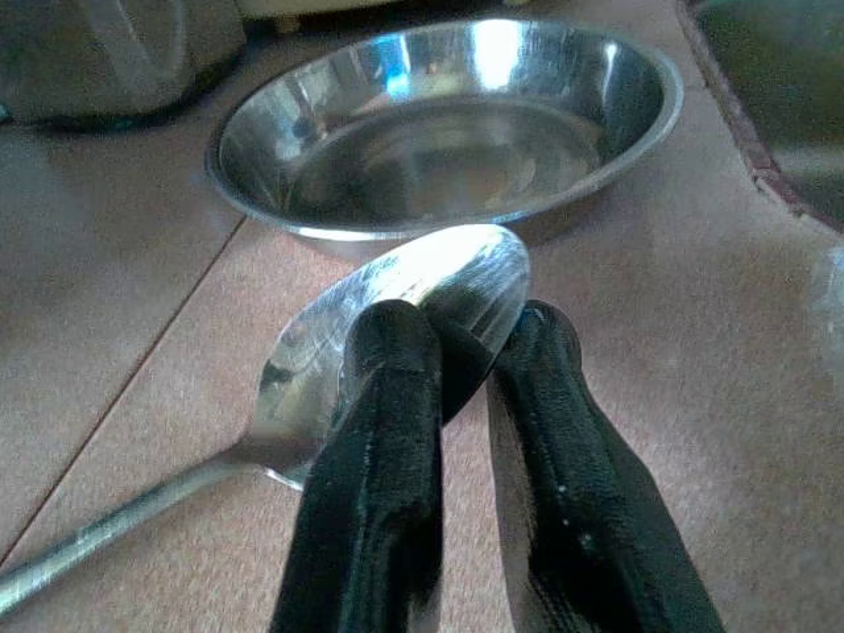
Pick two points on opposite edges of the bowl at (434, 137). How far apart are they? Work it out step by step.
Physical size ≈ 15.2 cm
Endpoints: (207, 160), (678, 114)
Size in pixels = √((678 − 207)² + (160 − 114)²) = 473 px
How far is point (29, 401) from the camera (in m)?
0.16
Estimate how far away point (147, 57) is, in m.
0.26
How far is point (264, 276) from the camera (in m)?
0.18
